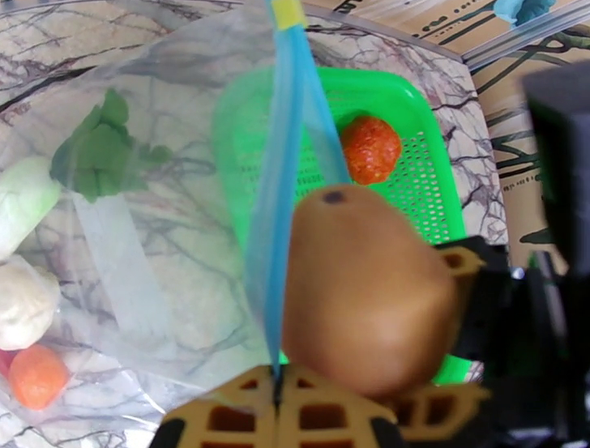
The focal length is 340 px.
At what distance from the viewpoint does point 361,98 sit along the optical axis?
1.089ft

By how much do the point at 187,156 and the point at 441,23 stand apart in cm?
52.3

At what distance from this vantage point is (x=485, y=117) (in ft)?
2.140

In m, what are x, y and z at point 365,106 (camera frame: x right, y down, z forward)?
(0.076, -0.126, 0.348)

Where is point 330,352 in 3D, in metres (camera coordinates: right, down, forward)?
(0.010, 0.037, 0.093)

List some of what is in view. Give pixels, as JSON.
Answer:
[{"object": "thin light-blue zipper strip", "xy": [284, 177]}, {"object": "clear soft plastic bag", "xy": [144, 249]}]

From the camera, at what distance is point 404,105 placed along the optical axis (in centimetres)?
35.5

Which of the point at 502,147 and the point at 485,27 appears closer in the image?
the point at 485,27

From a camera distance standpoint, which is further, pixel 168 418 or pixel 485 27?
pixel 485 27

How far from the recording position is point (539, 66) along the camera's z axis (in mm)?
502

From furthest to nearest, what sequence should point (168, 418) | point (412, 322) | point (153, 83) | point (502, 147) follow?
point (502, 147)
point (153, 83)
point (412, 322)
point (168, 418)

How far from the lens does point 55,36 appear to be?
0.259 metres

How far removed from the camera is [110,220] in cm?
27.3

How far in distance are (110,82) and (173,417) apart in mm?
337

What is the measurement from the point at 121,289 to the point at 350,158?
10.30 inches

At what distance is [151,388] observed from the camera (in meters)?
0.271

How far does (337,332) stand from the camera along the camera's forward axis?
0.091 metres

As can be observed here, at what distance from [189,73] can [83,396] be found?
348 mm
